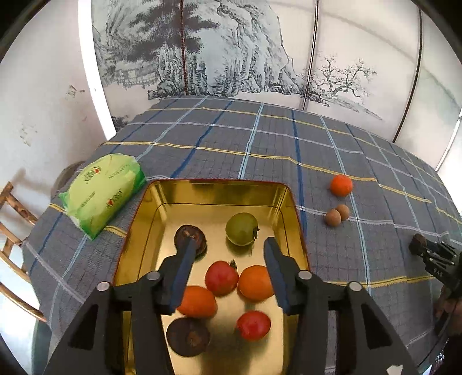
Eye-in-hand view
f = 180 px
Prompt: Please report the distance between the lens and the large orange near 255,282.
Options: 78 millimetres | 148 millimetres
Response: 148 millimetres

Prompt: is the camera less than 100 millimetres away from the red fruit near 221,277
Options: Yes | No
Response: No

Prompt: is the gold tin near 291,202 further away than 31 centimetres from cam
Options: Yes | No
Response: No

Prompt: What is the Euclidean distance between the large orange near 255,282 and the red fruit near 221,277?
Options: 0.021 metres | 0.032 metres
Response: 0.032 metres

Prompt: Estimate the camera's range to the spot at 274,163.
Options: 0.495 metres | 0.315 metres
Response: 0.315 metres

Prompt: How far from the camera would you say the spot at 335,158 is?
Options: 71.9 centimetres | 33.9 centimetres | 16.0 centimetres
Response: 33.9 centimetres

